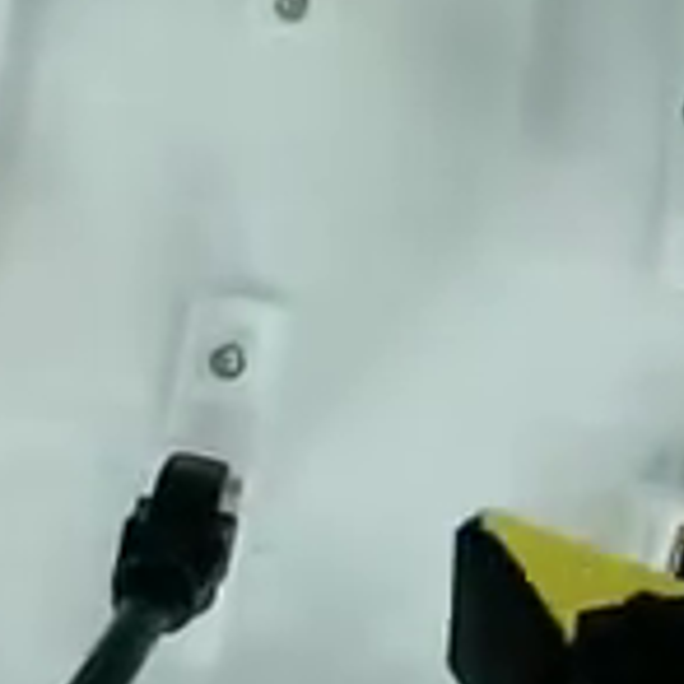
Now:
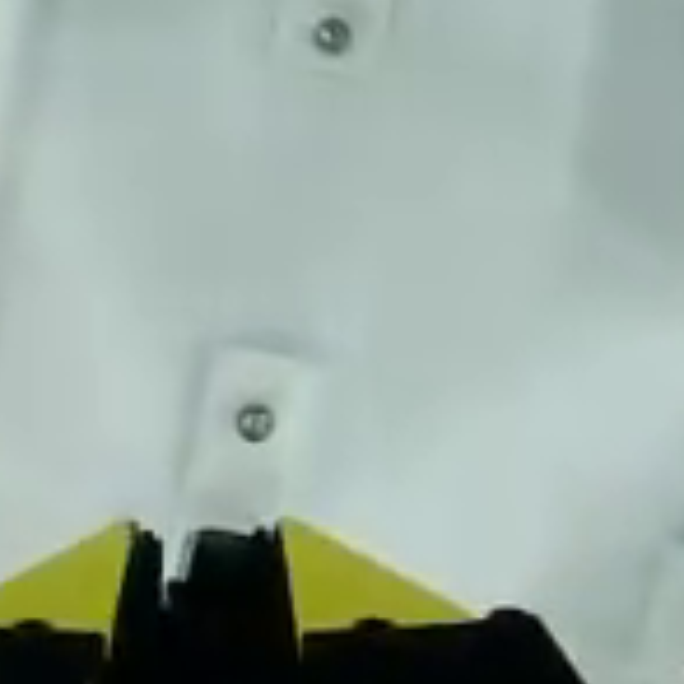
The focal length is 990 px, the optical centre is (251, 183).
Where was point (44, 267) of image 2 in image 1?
[34, 223]
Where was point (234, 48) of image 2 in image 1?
[205, 20]
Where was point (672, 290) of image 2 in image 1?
[622, 237]
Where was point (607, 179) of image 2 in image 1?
[555, 131]
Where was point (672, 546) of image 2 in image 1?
[636, 484]
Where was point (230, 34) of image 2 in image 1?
[201, 8]
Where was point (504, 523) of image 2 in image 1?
[467, 460]
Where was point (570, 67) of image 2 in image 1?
[516, 28]
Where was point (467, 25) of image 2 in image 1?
out of view
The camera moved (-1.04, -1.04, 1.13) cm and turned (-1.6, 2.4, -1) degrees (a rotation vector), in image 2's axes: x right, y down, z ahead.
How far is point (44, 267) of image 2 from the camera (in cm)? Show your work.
Same point in image 1: (34, 223)
Lens distortion: small
With the camera's turn undone = (34, 223) rotated by (1.6, -2.4, 1) degrees = (-10, 191)
Disparity in y = 191 − 267 = -76 px
Pixels from centre = 191 − 183 = 8 px
Depth = (focal length × move down − pixels from centre × move ahead) ÷ disparity = (990 × (-1.04) − 8 × 1.13) ÷ (-76) = (-1029.6 − 9.04) ÷ (-76) = -1038.64 ÷ (-76) = 13.7 cm
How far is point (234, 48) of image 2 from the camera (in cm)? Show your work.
Same point in image 1: (205, 20)
Lens distortion: small
With the camera's turn undone = (205, 20) rotated by (1.6, -2.4, 1) degrees = (166, -10)
Disparity in x = 166 − 234 = -68 px
Pixels from centre = 166 − 251 = -85 px
Depth = (focal length × move right − pixels from centre × move ahead) ÷ disparity = (990 × (-1.04) − (-85) × 1.13) ÷ (-68) = (-1029.6 − (-96.05)) ÷ (-68) = -933.55 ÷ (-68) = 13.7 cm
